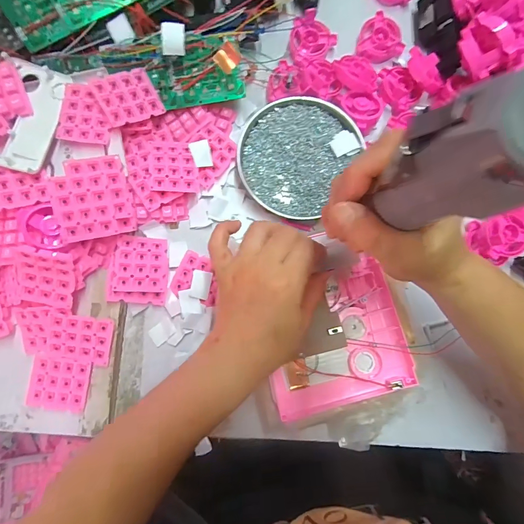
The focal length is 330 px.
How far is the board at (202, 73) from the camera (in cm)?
35.6
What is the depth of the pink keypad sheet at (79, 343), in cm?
33.3
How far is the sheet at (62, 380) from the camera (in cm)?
33.4
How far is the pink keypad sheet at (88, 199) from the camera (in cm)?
31.7
